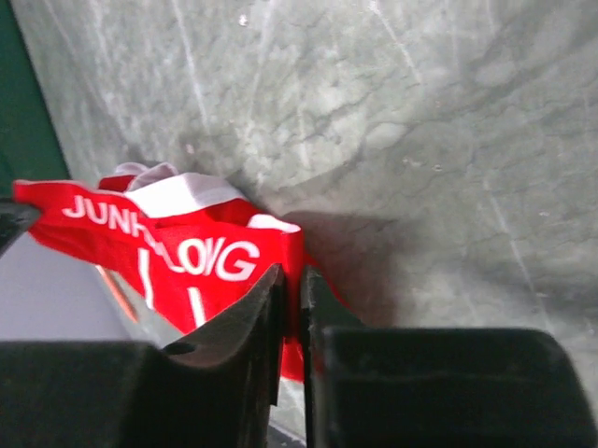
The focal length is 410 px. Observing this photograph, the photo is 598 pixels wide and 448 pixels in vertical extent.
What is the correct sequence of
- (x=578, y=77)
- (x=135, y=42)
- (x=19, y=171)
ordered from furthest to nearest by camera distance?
(x=19, y=171)
(x=135, y=42)
(x=578, y=77)

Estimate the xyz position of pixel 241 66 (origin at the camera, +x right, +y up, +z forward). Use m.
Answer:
(-0.024, 0.066, 0.169)

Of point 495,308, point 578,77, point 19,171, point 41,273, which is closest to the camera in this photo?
point 578,77

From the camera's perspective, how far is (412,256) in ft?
0.470

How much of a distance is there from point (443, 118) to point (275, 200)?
99 millimetres

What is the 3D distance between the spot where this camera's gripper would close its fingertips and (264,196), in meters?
0.062

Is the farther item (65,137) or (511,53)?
(65,137)

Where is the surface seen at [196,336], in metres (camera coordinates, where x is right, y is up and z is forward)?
(-0.021, -0.023, 0.083)

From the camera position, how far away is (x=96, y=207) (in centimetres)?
29.6

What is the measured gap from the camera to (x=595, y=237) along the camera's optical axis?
0.313 ft

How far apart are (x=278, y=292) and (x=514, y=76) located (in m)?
0.080

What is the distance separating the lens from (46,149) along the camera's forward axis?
483mm

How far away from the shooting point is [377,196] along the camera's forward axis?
14.4 cm

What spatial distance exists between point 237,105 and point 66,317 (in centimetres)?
71.1

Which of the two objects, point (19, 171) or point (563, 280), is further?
point (19, 171)

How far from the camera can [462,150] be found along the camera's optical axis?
11.2 cm

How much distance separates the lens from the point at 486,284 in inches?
4.92

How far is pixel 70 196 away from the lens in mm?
303

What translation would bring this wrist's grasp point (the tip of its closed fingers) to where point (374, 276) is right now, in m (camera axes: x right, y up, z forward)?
(0.032, -0.003, 0.015)

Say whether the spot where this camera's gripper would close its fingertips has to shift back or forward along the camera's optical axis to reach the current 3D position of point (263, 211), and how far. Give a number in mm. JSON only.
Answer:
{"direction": "forward", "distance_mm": 57}

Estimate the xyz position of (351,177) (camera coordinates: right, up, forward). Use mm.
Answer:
(20, 17, 149)

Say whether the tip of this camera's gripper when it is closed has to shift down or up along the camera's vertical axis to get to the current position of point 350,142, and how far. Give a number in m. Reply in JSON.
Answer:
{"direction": "up", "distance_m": 0.047}

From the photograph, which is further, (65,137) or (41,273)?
(41,273)

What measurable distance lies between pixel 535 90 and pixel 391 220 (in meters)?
0.064

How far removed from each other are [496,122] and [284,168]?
0.312 feet

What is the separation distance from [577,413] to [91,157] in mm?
454

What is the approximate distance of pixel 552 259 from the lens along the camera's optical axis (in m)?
0.106
